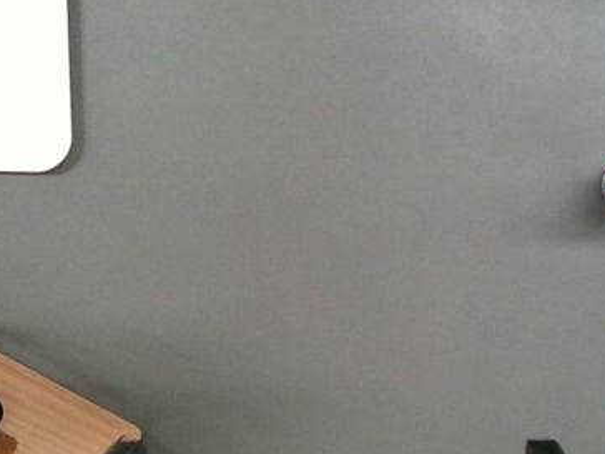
What is the true 3D distance from pixel [147, 231] to pixel [183, 30]? I need it in inches. Return JSON.
=> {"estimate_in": 7.4}
Is distance camera to pixel [316, 333] smaller than 60 in? Return JSON.
=> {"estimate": true}
Estimate depth: pixel [170, 300]. I need it in inches. Return JSON.
=> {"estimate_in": 24.8}
What is the distance between the camera and pixel [434, 433]? I need it in inches. Return JSON.
=> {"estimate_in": 24.6}
From the camera, how far is pixel [183, 30]? I need it in inches. Return JSON.
=> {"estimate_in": 23.4}
Kindly provide the distance between pixel [323, 113] and pixel [434, 433]. I need it in inches. Return JSON.
=> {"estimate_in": 13.0}
